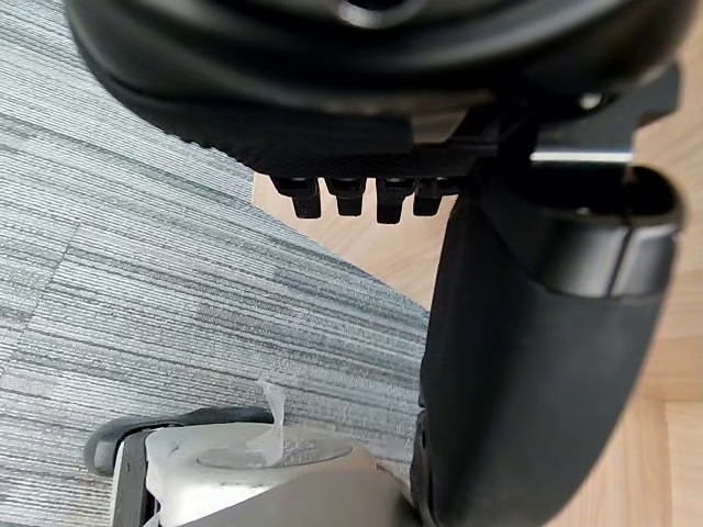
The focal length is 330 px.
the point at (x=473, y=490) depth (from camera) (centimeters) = 6.2
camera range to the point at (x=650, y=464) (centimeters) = 45.8
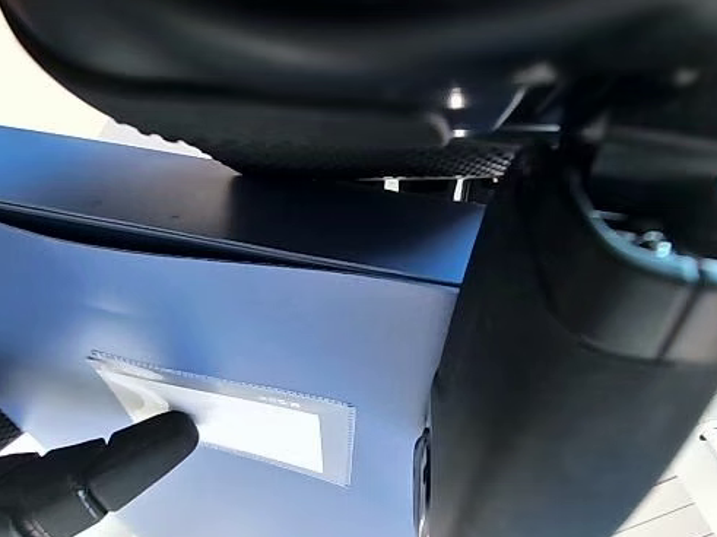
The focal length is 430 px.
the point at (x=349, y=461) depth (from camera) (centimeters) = 13.9
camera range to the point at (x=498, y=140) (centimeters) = 6.1
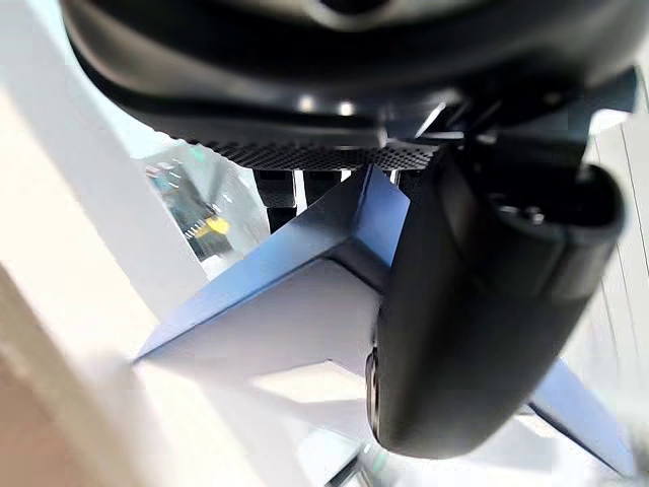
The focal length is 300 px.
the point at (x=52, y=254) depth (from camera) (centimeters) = 16.2
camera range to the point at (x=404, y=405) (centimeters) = 7.1
